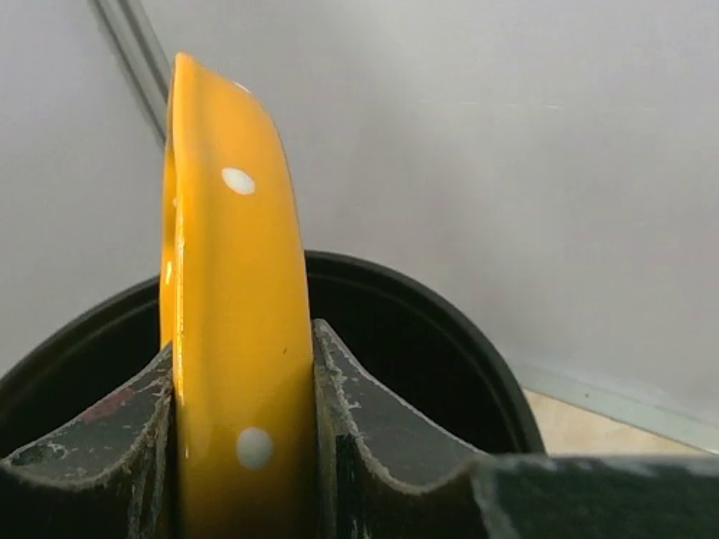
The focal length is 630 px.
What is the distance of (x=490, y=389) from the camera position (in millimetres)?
217

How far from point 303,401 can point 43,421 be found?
0.21 meters

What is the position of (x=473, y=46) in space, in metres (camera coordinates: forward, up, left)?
(0.381, 0.134, -0.067)

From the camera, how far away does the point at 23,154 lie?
1.543 ft

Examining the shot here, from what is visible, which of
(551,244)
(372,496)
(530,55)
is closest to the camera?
(372,496)

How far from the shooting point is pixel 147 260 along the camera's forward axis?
0.60 m

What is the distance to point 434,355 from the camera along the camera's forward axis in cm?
24.6

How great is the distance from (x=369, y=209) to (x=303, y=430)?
1.445 feet

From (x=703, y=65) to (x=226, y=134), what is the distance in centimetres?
28.9

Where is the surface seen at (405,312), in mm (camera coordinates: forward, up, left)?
(252, -17, -17)

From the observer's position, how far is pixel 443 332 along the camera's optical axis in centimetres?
24.0

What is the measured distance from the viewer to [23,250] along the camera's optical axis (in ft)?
1.60

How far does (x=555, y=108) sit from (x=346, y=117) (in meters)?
0.16

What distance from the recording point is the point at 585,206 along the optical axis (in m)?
0.42

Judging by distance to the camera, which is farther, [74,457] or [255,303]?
[255,303]

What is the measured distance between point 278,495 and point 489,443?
12.9cm

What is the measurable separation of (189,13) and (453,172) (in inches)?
9.76

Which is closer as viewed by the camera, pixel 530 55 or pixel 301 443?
pixel 301 443

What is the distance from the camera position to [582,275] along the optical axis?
461 mm

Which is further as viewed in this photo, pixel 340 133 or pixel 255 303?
pixel 340 133

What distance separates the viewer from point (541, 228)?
451 mm

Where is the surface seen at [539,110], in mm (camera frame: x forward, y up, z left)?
(388, 96, -107)

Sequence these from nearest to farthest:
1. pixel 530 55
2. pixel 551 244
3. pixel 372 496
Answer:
1. pixel 372 496
2. pixel 530 55
3. pixel 551 244
